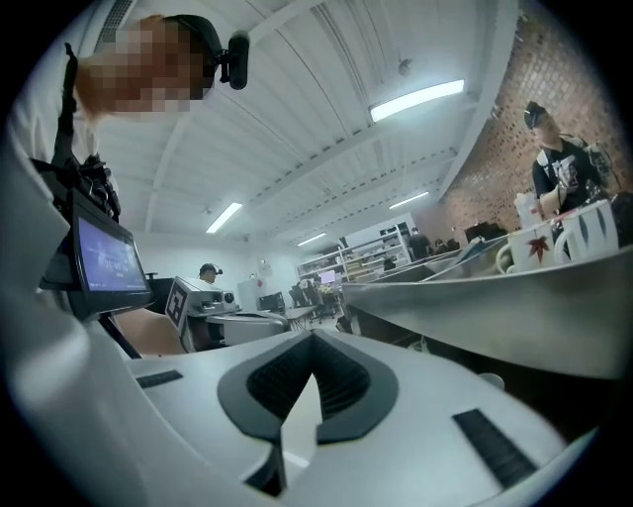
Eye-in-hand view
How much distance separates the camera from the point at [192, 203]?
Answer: 2.109m.
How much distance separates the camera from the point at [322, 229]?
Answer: 4.358m.
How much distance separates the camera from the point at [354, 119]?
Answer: 1.437m.
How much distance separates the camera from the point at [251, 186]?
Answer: 2.258m.
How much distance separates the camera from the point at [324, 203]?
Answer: 3.330m.
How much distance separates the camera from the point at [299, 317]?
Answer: 2.003m.
